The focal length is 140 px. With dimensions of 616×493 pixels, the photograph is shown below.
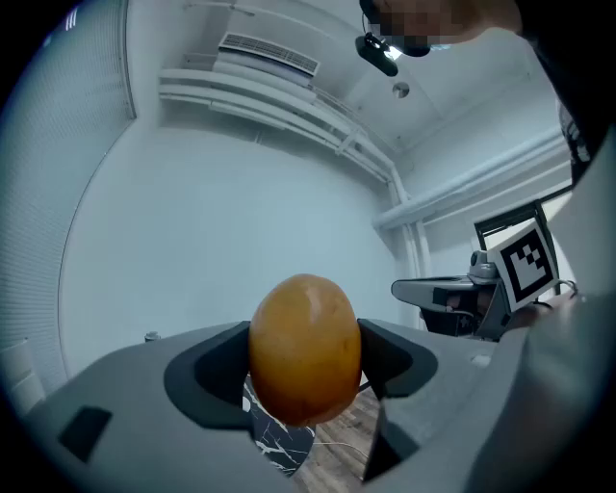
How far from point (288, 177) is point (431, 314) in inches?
61.41

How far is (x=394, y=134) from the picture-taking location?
5.812ft

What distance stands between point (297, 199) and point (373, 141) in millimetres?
1695

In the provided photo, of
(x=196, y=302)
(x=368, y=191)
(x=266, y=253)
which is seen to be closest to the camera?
(x=196, y=302)

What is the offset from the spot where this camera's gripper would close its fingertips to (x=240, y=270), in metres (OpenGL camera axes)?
(-0.490, -0.109, -0.870)

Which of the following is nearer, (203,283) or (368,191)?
(203,283)

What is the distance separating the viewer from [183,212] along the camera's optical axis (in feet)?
2.856

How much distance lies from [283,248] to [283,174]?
80.1 cm

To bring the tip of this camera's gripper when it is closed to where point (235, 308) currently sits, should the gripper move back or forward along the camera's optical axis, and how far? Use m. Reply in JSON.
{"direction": "forward", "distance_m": 0.780}

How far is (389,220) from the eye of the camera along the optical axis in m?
1.720

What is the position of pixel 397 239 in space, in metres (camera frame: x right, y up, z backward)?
(1.385, 0.126, -2.045)

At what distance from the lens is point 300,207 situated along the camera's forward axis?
1.389 meters

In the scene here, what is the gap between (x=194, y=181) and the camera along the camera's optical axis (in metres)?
0.960

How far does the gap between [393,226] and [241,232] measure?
6.144ft

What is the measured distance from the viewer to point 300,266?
1214mm

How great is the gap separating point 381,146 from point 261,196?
2.110 meters

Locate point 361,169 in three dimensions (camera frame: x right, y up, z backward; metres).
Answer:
(0.925, 1.334, -2.244)

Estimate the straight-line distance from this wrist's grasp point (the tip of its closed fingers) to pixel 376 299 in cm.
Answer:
174.5

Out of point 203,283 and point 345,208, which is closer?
point 203,283

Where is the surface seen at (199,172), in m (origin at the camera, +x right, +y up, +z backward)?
(-0.919, 0.638, -0.994)

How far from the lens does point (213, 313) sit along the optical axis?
2.668ft

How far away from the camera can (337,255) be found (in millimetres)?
1438

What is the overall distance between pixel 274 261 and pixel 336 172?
4.922ft

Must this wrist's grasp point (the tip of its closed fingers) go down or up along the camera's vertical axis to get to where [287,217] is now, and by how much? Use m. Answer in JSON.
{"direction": "up", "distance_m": 0.327}

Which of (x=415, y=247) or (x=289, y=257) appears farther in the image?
(x=415, y=247)

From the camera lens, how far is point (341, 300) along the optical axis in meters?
0.098

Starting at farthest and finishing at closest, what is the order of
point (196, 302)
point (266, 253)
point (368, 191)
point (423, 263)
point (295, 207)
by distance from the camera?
point (368, 191), point (423, 263), point (295, 207), point (266, 253), point (196, 302)
